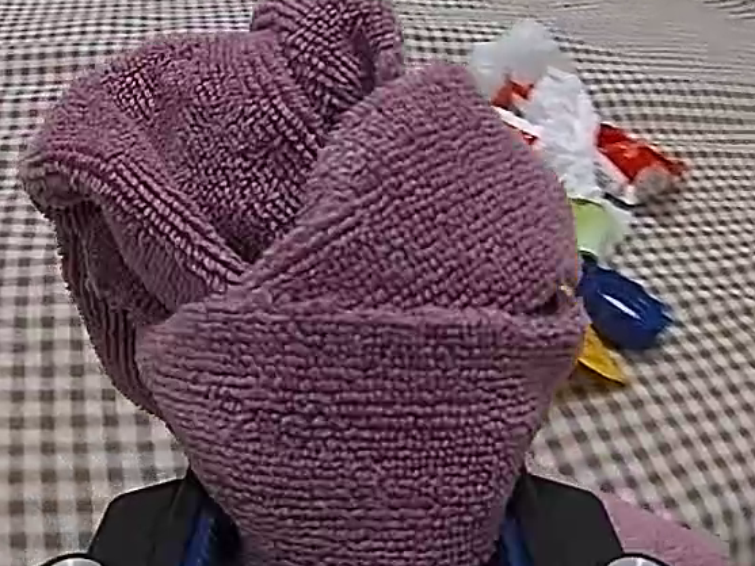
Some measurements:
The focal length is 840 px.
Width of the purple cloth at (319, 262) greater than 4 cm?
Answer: yes
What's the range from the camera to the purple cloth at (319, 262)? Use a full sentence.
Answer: The purple cloth at (319, 262) lies at roughly 3.8 in from the camera.
